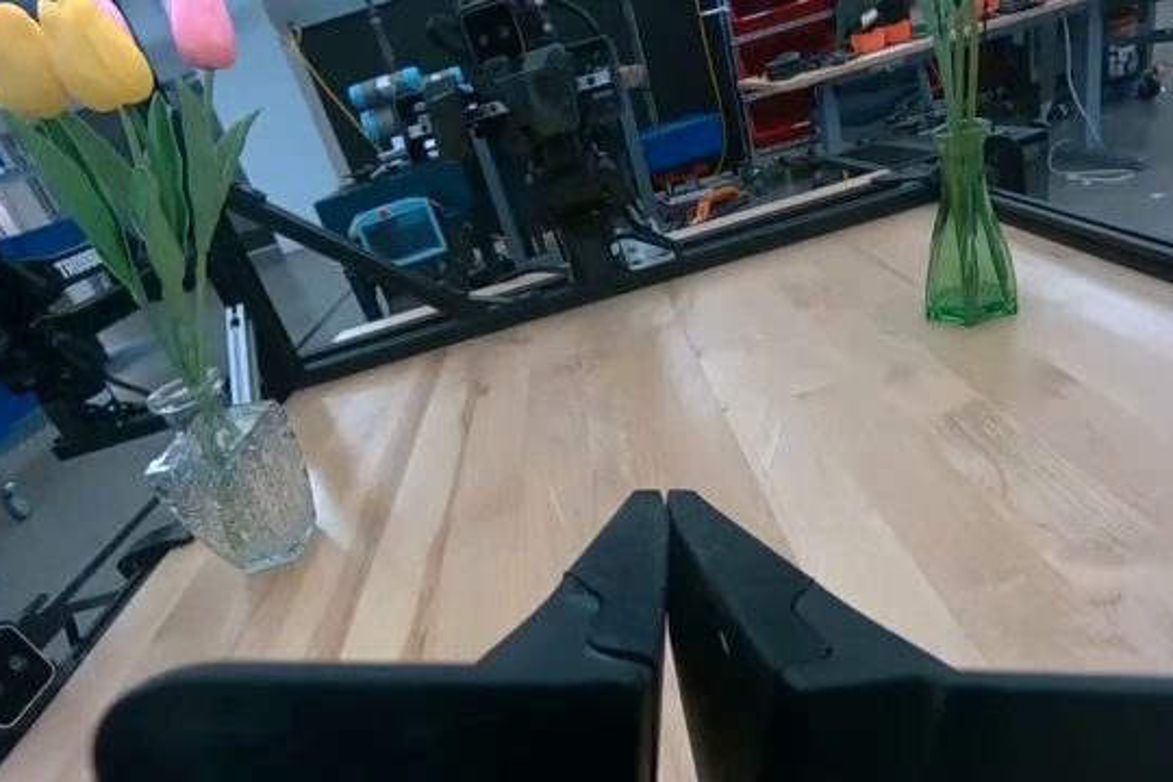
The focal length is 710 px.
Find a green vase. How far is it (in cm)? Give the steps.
Location: (974, 294)
Endpoints: (972, 124), (972, 324)
Size in the image = 324 - 124 = 200 px
Physical size ~ 12.8 cm
Depth = focal length * physical size / size in the image = 710 * 12.8 / 200 = 45.4 cm
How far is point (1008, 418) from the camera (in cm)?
37.5
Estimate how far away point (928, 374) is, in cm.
43.6
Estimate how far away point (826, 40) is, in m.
4.545
